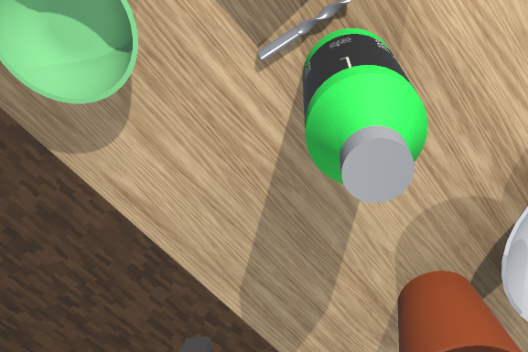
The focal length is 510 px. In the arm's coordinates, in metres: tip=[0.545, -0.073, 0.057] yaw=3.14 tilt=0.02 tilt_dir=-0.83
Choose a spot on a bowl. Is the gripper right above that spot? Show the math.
Bowl: at (69, 47)
Going straight down, the gripper lands at: (377, 153)
Gap right in the image ~ -0.168 m
Gap up in the image ~ 0.014 m
Image right, in the arm's axes = (cos(yaw), sin(yaw)) = (cos(3.14), sin(3.14)) = (-1.000, 0.002)
Image up, in the arm's axes = (-sin(yaw), cos(yaw)) = (-0.002, -1.000)
Move = gap right * image right + gap up * image up = -0.168 * (-1.000, 0.002) + 0.014 * (-0.002, -1.000) = (0.168, -0.014) m
Target = tip + move = (0.545, -0.073) + (0.168, -0.014) = (0.713, -0.087) m
Length of the move = sqrt(0.168**2 + (-0.014)**2) = 0.169 m
Lined up (within 0.02 m)? 0.169 >= 0.02, so no
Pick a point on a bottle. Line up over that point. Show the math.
Bottle: at (361, 115)
Going straight down, the gripper lands at: (377, 153)
Gap right in the image ~ -0.004 m
Gap up in the image ~ 0.008 m
Image right, in the arm's axes = (cos(yaw), sin(yaw)) = (cos(3.14), sin(3.14)) = (-1.000, 0.002)
Image up, in the arm's axes = (-sin(yaw), cos(yaw)) = (-0.002, -1.000)
Move = gap right * image right + gap up * image up = -0.004 * (-1.000, 0.002) + 0.008 * (-0.002, -1.000) = (0.004, -0.008) m
Target = tip + move = (0.545, -0.073) + (0.004, -0.008) = (0.549, -0.081) m
Length of the move = sqrt(0.004**2 + (-0.008)**2) = 0.009 m
Already lined up (within 0.02 m)? 0.009 < 0.02, so yes
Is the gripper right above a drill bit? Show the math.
Drill bit: at (299, 30)
Going straight down, the gripper lands at: (377, 153)
Gap right in the image ~ -0.030 m
Gap up in the image ~ 0.021 m
Image right, in the arm's axes = (cos(yaw), sin(yaw)) = (cos(3.14), sin(3.14)) = (-1.000, 0.002)
Image up, in the arm's axes = (-sin(yaw), cos(yaw)) = (-0.002, -1.000)
Move = gap right * image right + gap up * image up = -0.030 * (-1.000, 0.002) + 0.021 * (-0.002, -1.000) = (0.030, -0.021) m
Target = tip + move = (0.545, -0.073) + (0.030, -0.021) = (0.575, -0.094) m
Length of the move = sqrt(0.030**2 + (-0.021)**2) = 0.037 m
Lined up (within 0.02 m)? 0.037 >= 0.02, so no
